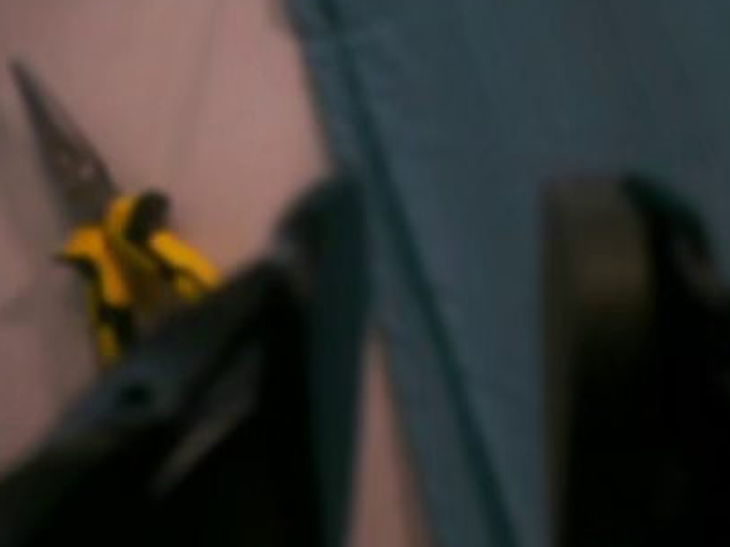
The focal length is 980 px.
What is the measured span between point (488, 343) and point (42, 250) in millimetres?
177

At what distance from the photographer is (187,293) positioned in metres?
0.36

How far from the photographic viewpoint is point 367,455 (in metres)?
0.34

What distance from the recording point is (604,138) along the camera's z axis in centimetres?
33.6

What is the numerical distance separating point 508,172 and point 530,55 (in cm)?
4.3

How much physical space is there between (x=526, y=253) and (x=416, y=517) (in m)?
0.10

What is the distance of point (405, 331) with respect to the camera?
13.69 inches

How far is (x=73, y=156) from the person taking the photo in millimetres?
384

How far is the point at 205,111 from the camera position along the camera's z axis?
0.38 meters

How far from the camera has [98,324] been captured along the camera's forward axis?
370mm

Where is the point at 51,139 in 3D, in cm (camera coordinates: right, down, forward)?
(-11.5, -4.9, 38.7)

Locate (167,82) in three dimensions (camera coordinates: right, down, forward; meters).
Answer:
(-0.073, -0.072, 0.387)

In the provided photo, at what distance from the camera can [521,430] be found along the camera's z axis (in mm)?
331

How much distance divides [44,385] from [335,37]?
0.17 m

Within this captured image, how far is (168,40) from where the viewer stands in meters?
0.39

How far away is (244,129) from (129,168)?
0.05m

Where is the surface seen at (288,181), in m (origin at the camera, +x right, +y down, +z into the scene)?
(-0.026, -0.033, 0.368)
